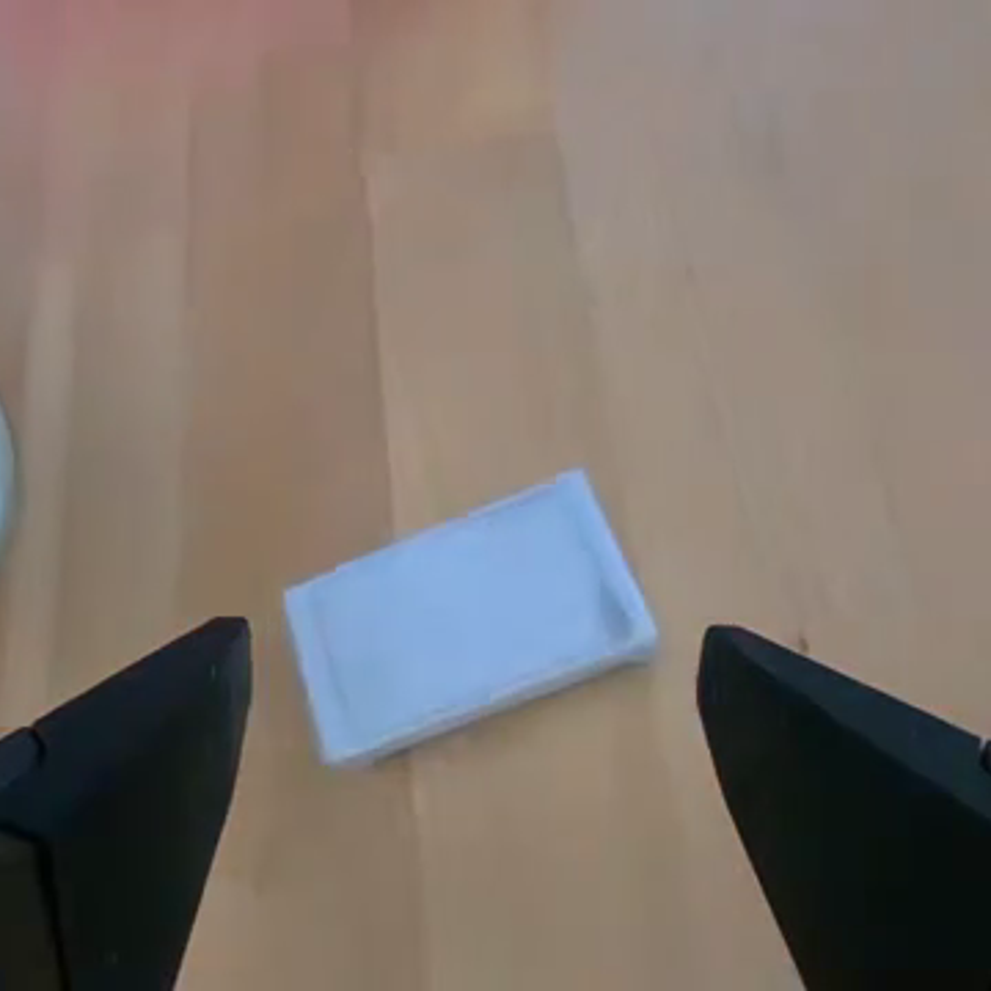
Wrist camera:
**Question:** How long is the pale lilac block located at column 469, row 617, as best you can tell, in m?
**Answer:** roughly 0.062 m

